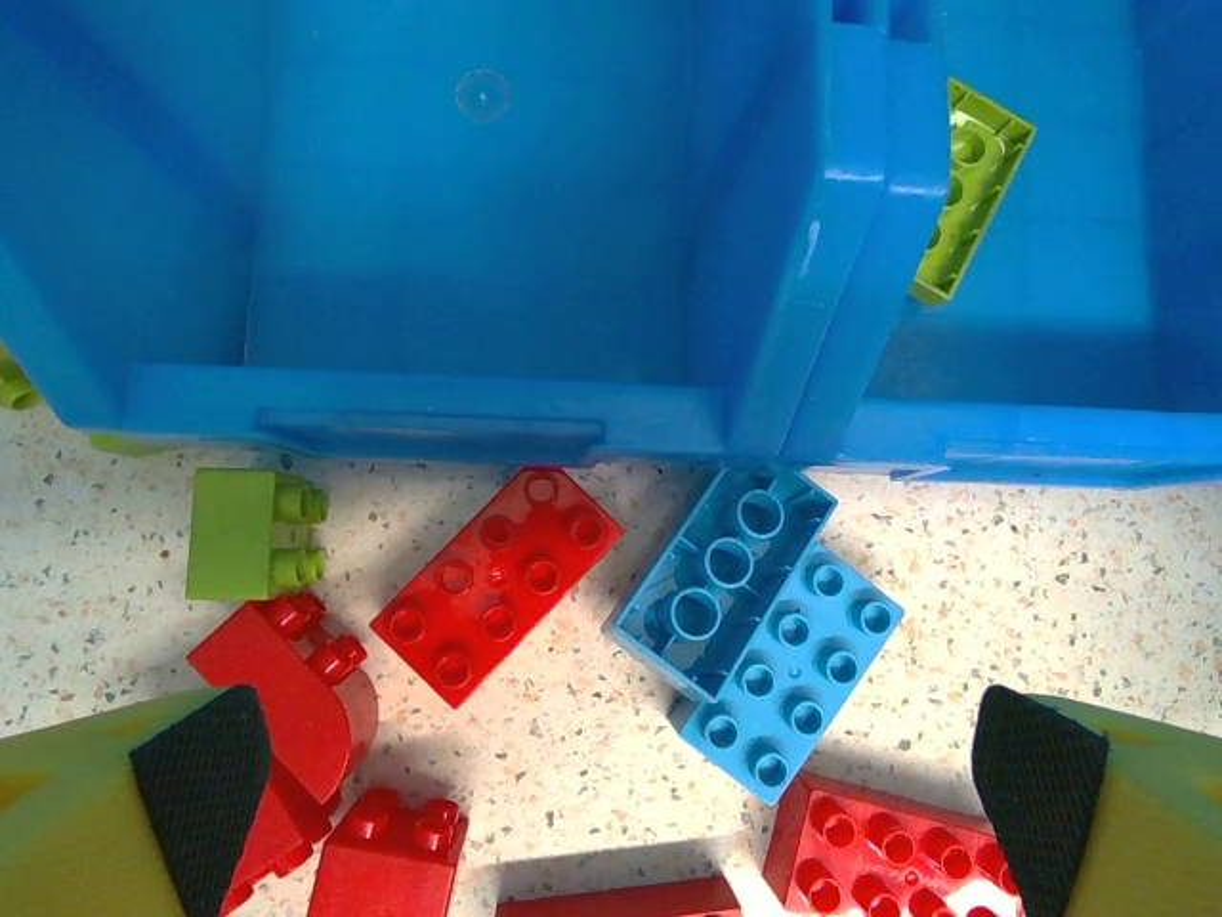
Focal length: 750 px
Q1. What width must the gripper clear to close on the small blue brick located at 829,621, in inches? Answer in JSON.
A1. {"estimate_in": 1}

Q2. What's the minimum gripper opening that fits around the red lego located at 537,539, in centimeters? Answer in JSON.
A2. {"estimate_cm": 3}

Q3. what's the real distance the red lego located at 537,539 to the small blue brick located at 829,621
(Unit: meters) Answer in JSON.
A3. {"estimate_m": 0.08}

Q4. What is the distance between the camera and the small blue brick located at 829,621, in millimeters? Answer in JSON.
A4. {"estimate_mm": 199}

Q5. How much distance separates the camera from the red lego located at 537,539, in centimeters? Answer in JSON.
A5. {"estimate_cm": 19}

